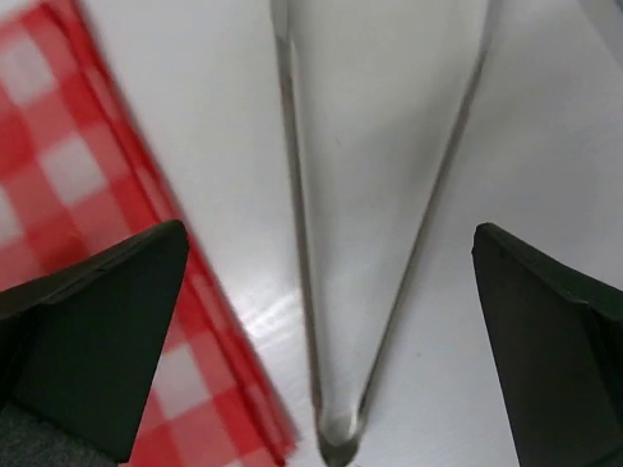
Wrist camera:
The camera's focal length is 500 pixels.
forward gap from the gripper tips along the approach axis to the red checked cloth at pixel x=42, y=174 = 0.089 m.
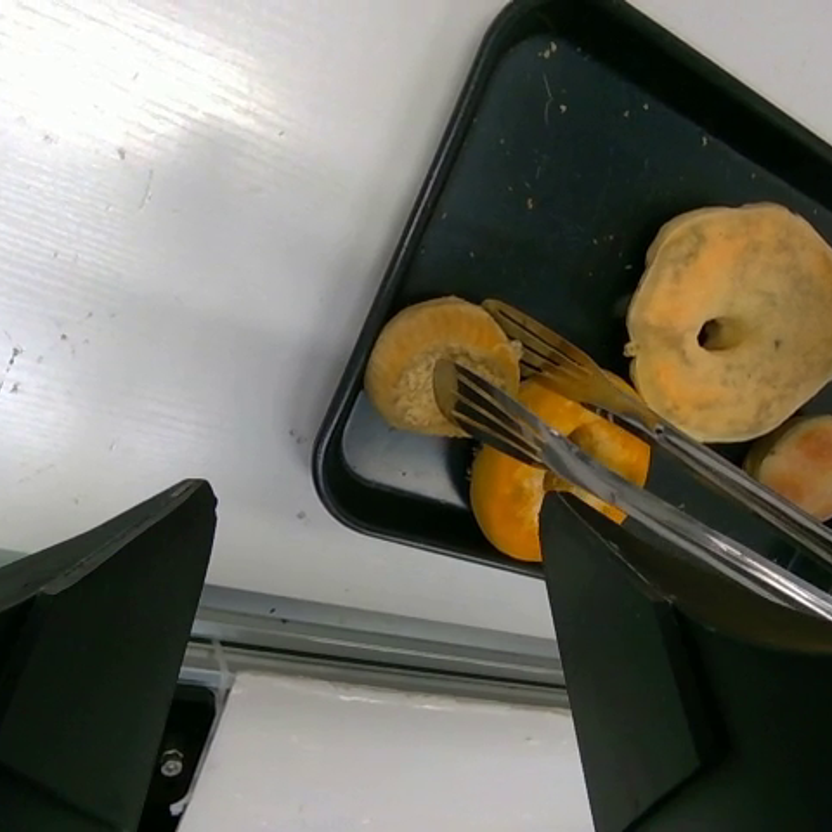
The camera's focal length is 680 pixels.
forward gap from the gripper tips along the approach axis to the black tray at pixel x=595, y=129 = 0.204 m.
